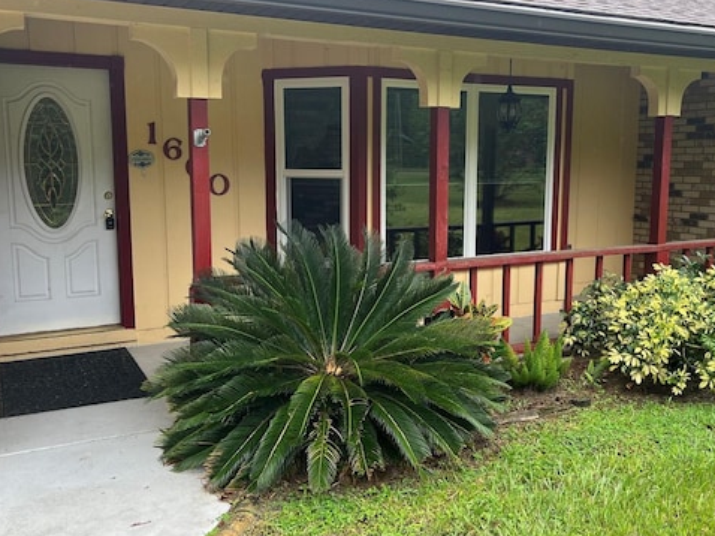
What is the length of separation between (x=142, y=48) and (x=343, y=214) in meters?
2.11

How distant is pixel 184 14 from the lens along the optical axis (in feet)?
13.4

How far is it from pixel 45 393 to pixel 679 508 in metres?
3.83

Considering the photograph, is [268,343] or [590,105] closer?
[268,343]

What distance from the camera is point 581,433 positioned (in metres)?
4.14

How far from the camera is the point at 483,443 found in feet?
13.2

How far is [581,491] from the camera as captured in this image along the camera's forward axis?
339 centimetres

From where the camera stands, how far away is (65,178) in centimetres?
564

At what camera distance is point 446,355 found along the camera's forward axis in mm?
3983

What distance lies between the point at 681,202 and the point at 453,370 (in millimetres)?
4972

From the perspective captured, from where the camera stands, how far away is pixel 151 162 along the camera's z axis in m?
5.81

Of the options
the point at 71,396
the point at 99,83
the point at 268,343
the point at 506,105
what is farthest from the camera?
the point at 506,105

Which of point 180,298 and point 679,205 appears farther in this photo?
point 679,205

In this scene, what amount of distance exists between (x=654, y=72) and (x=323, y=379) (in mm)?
3975

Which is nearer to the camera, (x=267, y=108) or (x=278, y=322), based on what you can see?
(x=278, y=322)

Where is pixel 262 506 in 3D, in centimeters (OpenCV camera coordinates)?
(-43, 109, 332)

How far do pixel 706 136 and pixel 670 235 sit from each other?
43.9 inches

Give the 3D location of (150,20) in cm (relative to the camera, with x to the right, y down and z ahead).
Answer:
(-115, -138, 403)

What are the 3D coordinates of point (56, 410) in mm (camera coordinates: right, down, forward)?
(-1844, 874, 4491)

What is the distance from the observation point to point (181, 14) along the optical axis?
4.09 m

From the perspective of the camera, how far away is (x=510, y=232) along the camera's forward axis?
7.25 meters

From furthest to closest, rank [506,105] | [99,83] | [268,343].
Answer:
[506,105], [99,83], [268,343]

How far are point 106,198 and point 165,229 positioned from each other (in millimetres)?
510
